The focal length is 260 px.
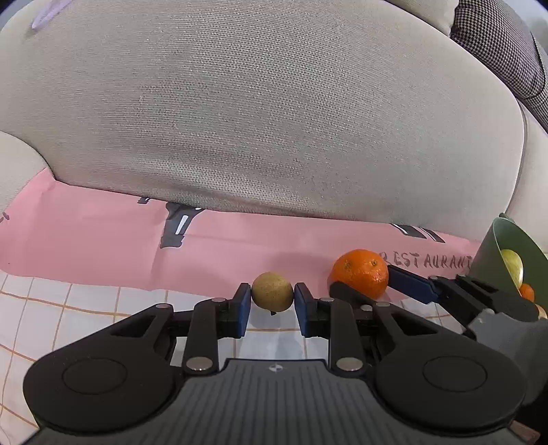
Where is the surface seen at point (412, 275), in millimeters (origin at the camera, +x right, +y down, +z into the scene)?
(106, 38, 177)

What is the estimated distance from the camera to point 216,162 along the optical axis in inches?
9.77

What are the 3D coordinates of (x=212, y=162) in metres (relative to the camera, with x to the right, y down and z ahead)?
(-0.065, -0.065, 0.247)

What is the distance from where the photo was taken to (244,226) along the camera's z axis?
0.786 ft

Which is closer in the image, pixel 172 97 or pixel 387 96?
pixel 172 97

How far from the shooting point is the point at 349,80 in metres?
0.22

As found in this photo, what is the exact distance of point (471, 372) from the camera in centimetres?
4.5

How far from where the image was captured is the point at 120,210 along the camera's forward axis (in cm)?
21.8

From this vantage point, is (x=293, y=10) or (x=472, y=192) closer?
(x=293, y=10)

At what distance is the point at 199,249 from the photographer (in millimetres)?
194

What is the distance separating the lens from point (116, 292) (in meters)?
0.15

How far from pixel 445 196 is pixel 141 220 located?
0.37 m

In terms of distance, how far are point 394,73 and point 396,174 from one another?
119mm

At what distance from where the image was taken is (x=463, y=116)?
0.25 m

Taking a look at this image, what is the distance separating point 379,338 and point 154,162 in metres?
0.25

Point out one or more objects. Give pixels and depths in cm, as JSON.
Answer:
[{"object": "small round tan-brown fruit", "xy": [273, 295], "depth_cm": 13.9}]

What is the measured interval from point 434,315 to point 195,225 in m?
0.24
